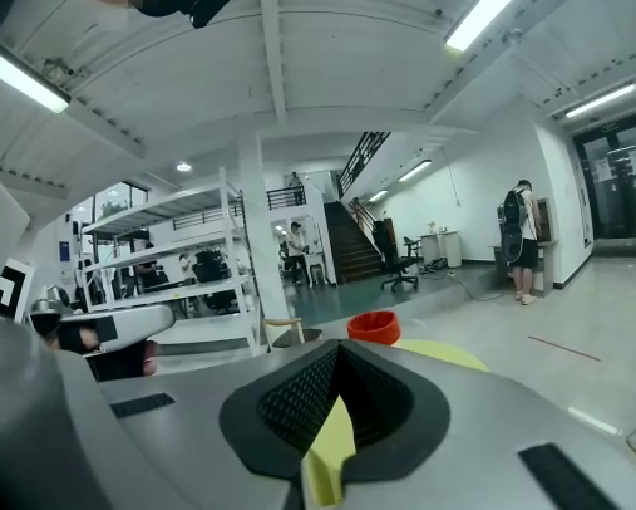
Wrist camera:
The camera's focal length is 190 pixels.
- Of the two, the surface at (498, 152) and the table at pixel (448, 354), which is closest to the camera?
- the table at pixel (448, 354)
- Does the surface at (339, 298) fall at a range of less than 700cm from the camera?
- yes
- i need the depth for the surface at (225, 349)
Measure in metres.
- ~1.947m
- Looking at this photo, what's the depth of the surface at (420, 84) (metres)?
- ~1.443m
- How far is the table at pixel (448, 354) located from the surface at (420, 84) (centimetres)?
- ~251.3cm
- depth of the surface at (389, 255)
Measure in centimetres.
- ~261.0cm
